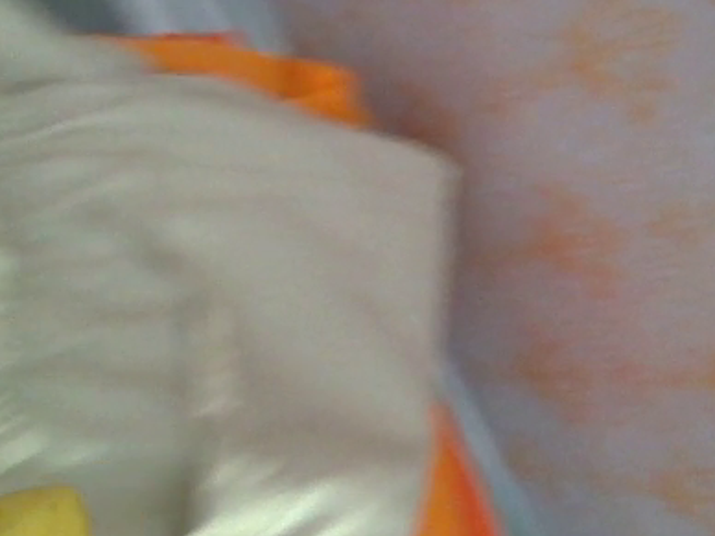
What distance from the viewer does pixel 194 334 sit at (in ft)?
0.74

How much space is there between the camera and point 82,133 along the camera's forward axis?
23.0cm

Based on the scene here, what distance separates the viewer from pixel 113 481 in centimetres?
20.7

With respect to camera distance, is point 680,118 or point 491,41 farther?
point 491,41

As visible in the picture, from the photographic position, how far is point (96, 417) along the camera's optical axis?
20.7 cm

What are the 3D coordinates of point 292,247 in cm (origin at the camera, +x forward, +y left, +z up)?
(25.7, 2.2, 0.7)

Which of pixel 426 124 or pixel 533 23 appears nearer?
pixel 533 23

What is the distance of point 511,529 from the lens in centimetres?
42.3

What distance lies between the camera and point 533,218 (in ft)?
1.03

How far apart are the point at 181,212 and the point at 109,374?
56mm

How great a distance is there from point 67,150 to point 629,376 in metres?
0.24

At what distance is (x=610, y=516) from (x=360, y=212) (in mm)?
235

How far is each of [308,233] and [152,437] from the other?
88 millimetres

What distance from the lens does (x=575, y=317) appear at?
32.6cm

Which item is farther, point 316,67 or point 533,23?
point 316,67

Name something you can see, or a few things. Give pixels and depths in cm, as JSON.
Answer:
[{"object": "cream-beige shorts", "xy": [124, 369], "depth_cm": 21.3}]

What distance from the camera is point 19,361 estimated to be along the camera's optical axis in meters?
0.20

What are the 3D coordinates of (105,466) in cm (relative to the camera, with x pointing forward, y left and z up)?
(20.7, 6.8, -5.4)
